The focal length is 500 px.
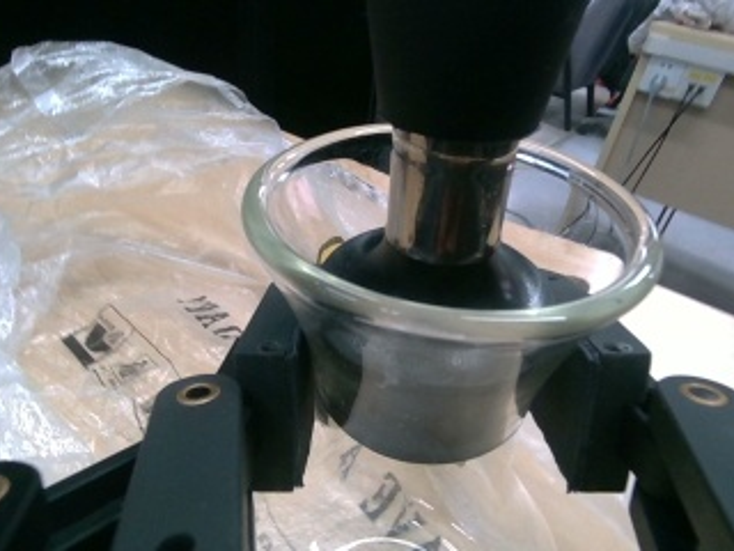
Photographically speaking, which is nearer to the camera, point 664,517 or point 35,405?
point 664,517

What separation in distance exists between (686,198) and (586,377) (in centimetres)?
119.5

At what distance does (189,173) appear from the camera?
0.28 m

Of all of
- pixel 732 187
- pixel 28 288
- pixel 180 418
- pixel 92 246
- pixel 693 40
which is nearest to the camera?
pixel 180 418

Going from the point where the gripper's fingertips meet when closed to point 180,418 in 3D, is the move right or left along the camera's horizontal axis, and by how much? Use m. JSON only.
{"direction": "left", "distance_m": 0.035}

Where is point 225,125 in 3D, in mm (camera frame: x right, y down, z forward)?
(-75, -80, 267)

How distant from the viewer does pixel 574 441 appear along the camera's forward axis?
77 mm

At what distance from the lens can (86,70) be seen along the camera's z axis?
0.24 metres

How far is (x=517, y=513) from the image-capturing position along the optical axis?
0.651ft

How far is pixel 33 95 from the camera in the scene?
224mm

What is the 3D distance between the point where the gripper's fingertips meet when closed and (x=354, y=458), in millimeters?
122

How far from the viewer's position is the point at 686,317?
335mm

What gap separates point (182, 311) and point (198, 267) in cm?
3.8

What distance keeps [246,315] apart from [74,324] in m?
0.09

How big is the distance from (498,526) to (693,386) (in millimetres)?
151

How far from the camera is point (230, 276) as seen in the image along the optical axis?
30.2 cm

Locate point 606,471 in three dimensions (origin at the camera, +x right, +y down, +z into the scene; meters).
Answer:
(0.037, 0.030, 0.076)

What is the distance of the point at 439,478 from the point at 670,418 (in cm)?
15.9

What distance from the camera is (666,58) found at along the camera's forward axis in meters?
0.94

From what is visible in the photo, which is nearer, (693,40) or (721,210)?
(693,40)

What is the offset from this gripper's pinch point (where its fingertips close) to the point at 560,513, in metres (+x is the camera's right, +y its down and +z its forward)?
(0.068, 0.091, 0.089)

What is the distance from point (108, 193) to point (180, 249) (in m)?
0.05

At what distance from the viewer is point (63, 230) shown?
0.916 feet

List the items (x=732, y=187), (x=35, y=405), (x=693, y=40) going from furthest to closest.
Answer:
(x=732, y=187) → (x=693, y=40) → (x=35, y=405)

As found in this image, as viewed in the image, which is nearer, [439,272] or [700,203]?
[439,272]

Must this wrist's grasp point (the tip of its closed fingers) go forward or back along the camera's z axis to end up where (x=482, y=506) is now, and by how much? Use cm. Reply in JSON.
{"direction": "forward", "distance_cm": 8.7}

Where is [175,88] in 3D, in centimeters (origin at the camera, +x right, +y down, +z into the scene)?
(-9.7, -9.5, 25.4)
